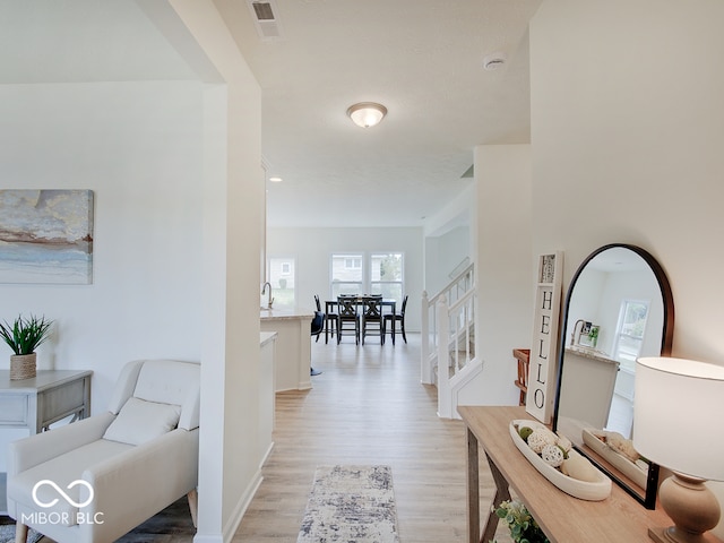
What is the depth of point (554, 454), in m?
1.029
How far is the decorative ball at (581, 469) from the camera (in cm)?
97.3
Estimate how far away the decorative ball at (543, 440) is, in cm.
111.9
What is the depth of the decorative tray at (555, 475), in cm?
94.0
